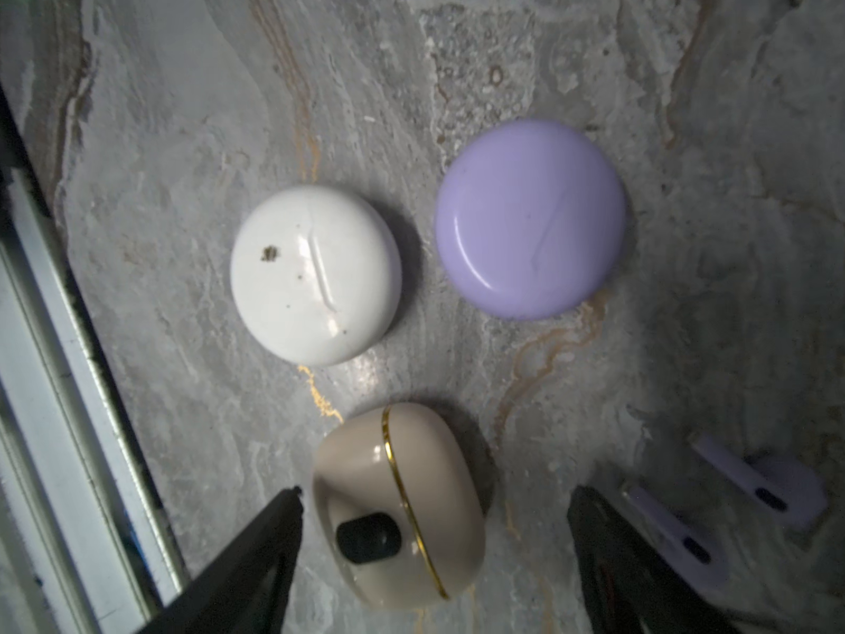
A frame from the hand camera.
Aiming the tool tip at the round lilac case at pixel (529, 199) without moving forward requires 25 mm right and 71 mm up.
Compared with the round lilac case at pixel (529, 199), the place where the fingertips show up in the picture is lower.
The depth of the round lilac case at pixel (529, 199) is 88 mm.
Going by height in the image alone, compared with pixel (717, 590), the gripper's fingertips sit higher.
